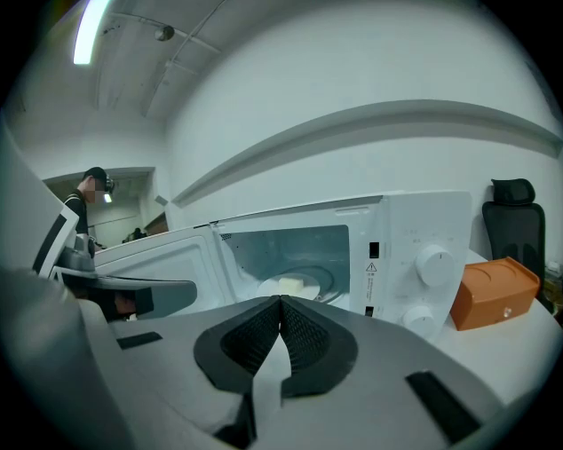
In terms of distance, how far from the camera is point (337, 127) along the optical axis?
2.334 feet

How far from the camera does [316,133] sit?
78.2 cm

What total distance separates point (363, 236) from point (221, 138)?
1.342 m

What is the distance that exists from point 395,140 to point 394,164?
150 mm

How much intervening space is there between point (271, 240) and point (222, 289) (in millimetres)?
260

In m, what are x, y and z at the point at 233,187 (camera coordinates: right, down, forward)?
(-0.477, -0.369, 1.260)

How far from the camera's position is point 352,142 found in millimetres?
704

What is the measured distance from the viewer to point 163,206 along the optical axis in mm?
1972

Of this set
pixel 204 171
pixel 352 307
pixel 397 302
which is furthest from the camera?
pixel 204 171

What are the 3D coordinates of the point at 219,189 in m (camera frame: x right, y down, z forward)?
(-0.672, -0.389, 1.367)

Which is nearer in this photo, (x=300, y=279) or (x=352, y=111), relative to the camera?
(x=300, y=279)

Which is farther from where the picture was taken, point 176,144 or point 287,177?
point 176,144

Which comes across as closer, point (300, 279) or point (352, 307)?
point (352, 307)

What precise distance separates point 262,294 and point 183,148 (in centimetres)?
202.3

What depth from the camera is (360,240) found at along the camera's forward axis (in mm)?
159

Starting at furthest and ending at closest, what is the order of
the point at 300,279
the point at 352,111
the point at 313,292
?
1. the point at 352,111
2. the point at 300,279
3. the point at 313,292

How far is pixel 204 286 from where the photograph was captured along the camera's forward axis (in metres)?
0.279

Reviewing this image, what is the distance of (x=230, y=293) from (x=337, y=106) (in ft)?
3.217

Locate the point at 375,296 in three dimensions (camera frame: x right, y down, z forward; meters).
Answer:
(0.134, 0.102, 0.156)

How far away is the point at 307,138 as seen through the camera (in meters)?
0.825

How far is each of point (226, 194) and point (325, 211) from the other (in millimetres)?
1342

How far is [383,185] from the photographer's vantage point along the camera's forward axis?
0.672m

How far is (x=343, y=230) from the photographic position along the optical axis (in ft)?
1.360
